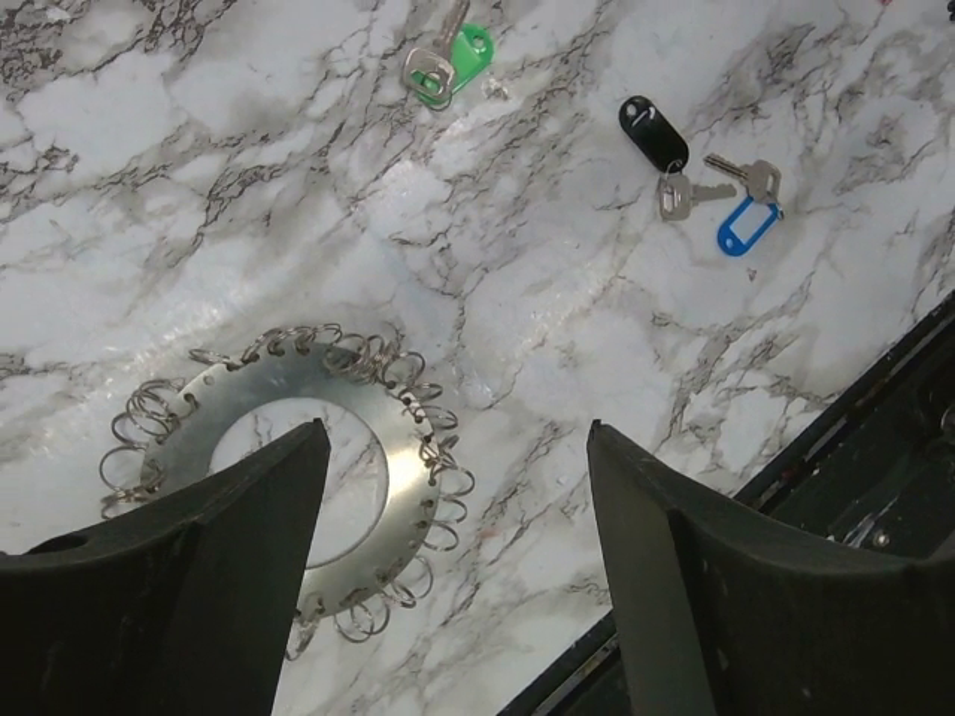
### What's your best estimate of how long the black oval-tagged key at (x=645, y=123) is?
Somewhere around 48 mm.

### distance from camera to the black oval-tagged key at (x=645, y=123)?
Close to 319 mm.

### How wide is the black oval-tagged key at (x=645, y=123), so I know how far to open the claw?
It measures about 22 mm.

### The green-tagged key at (x=472, y=52) — depth?
About 290 mm from the camera.

